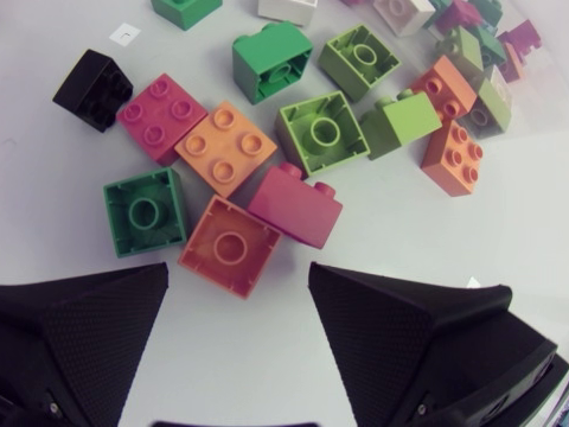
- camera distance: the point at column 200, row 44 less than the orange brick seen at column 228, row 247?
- No
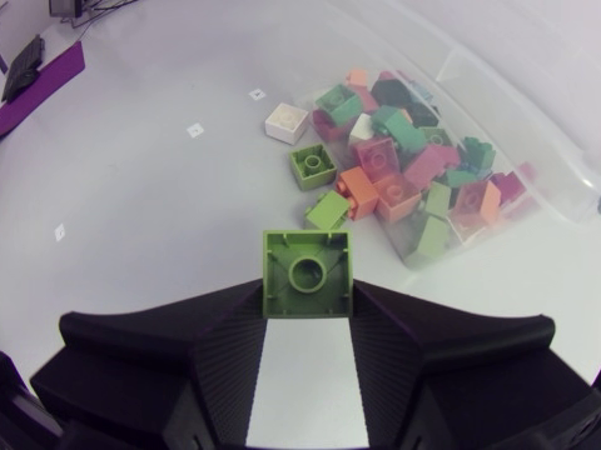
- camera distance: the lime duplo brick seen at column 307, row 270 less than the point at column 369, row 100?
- Yes
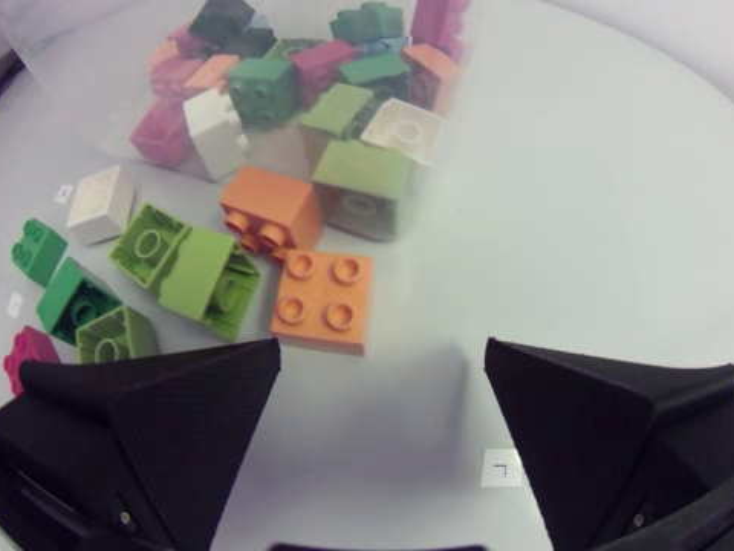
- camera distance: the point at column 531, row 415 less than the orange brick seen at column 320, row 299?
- Yes
